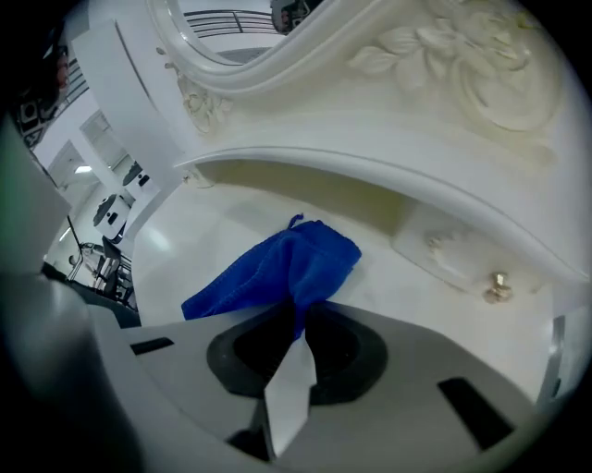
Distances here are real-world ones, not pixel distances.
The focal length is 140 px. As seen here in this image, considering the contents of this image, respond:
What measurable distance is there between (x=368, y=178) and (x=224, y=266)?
18.1 centimetres

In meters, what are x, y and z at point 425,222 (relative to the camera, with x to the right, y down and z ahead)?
(0.085, -0.008, 0.075)

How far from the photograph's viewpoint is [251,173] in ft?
0.939

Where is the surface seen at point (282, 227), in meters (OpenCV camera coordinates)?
(-0.020, -0.008, 0.174)

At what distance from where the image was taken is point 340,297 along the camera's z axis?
0.112 metres

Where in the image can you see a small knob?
[499,287]

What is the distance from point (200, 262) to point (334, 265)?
19.5 centimetres

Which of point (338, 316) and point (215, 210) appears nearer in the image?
point (338, 316)

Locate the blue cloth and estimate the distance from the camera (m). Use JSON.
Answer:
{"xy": [282, 269], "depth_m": 0.104}

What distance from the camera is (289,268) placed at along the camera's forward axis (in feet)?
0.342

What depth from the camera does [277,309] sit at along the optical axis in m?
0.084

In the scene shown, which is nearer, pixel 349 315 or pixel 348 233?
pixel 349 315

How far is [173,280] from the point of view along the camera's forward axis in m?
0.180

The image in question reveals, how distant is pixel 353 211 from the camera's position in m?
0.159

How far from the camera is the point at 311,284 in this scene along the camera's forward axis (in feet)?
0.320

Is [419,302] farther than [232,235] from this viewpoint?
No

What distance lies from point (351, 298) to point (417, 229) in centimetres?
7.6

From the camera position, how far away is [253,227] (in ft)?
0.617

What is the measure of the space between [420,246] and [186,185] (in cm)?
62.2
